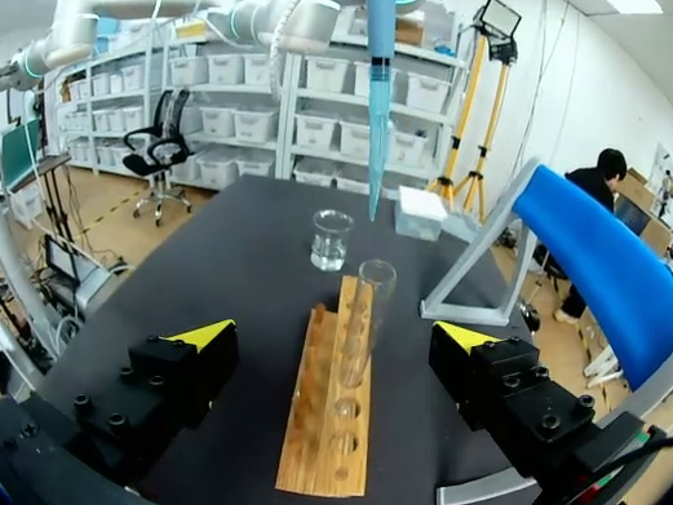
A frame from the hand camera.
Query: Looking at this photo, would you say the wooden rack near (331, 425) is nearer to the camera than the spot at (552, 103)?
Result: yes
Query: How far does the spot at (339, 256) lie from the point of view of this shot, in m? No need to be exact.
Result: roughly 0.45 m
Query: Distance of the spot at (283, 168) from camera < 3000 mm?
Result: yes
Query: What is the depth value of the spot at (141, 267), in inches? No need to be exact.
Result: roughly 15 in
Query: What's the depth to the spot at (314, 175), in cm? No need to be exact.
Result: roughly 201 cm
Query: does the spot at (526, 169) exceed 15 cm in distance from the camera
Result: yes
